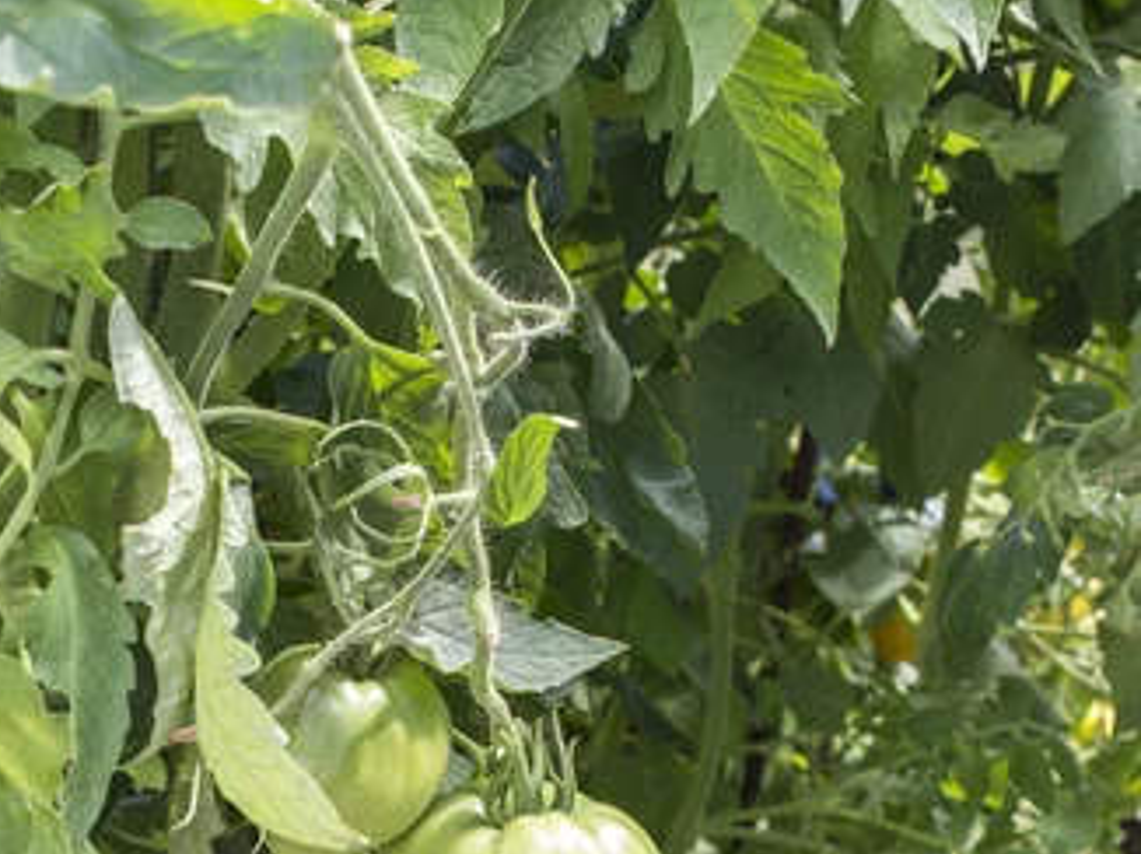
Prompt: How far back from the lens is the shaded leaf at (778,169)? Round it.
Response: About 96 cm from the camera.

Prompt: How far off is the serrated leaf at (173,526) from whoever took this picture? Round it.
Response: It's 80 cm away.

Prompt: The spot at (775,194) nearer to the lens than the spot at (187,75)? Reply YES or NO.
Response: NO

